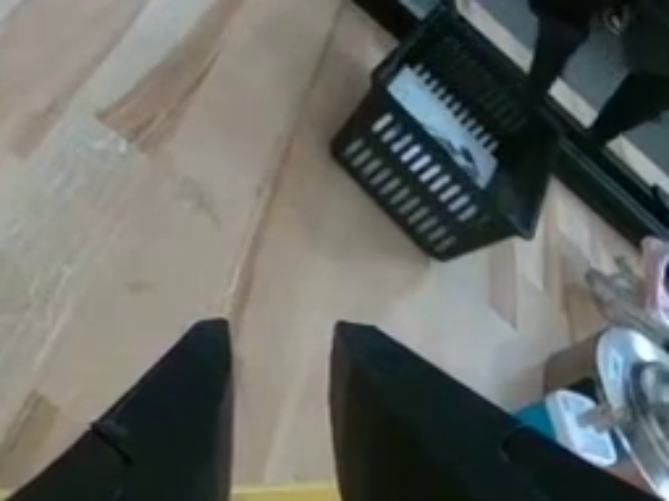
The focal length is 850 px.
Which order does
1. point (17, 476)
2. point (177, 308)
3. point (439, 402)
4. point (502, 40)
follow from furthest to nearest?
1. point (502, 40)
2. point (177, 308)
3. point (17, 476)
4. point (439, 402)

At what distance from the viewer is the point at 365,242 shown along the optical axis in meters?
0.437

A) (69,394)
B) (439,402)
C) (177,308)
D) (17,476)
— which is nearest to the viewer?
(439,402)

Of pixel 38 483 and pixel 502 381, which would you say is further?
pixel 502 381

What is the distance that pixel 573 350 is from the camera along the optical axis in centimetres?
49.2

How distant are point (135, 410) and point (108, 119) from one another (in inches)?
11.53

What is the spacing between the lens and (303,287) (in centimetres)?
38.3

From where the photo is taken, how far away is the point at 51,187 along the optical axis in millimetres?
309

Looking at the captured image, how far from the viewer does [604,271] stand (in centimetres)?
58.8

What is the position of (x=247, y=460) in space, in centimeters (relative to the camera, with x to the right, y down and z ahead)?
(-3.2, 7.5, 30.8)

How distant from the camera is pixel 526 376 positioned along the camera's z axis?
1.551 feet

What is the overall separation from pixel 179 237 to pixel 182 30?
138mm

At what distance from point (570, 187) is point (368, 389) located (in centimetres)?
60.8

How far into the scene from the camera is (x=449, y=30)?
1.831ft

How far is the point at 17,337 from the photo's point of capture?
0.870 feet

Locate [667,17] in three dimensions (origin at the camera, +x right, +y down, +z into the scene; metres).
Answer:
(0.133, -0.095, 0.361)

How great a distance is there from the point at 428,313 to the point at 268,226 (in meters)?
0.102

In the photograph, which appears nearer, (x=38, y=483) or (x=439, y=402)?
(x=38, y=483)

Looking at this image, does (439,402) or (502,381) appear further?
(502,381)

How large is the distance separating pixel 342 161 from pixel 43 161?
18.4 centimetres

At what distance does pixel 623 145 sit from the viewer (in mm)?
774

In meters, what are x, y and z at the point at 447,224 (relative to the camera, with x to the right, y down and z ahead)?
(0.057, -0.014, 0.455)

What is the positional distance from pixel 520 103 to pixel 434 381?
50.1 cm
